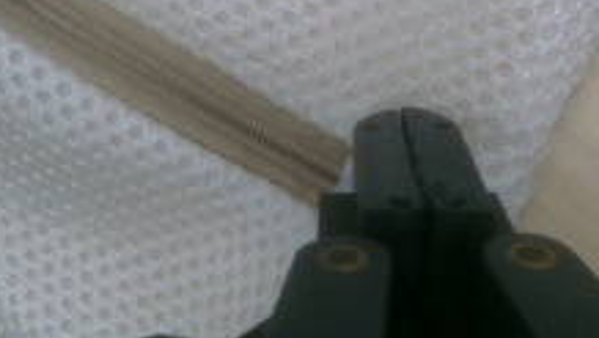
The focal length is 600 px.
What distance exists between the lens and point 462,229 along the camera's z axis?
71 millimetres

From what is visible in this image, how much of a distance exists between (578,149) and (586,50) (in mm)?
18

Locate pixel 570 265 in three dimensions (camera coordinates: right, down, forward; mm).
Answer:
(30, 11, 64)

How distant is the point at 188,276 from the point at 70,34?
0.177 feet

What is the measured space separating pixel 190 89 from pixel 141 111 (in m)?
0.011

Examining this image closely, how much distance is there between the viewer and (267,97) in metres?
0.101

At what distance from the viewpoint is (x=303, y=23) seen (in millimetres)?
98

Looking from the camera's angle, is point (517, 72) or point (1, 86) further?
point (1, 86)

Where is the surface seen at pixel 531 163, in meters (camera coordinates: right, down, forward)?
(0.041, -0.001, 0.101)

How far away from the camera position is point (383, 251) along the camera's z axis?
2.74 inches

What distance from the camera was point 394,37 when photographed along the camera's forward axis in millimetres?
95

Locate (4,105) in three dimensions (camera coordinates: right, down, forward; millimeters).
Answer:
(-58, -13, 122)

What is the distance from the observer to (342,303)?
0.062 meters

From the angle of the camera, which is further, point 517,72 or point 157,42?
point 157,42

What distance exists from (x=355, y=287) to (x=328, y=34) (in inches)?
1.88

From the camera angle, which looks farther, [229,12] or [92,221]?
[92,221]

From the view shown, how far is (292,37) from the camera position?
9.8 centimetres

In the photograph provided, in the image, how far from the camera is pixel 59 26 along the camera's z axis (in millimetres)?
121

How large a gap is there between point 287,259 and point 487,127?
0.128ft

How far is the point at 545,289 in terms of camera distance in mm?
61

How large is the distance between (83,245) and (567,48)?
3.95 inches
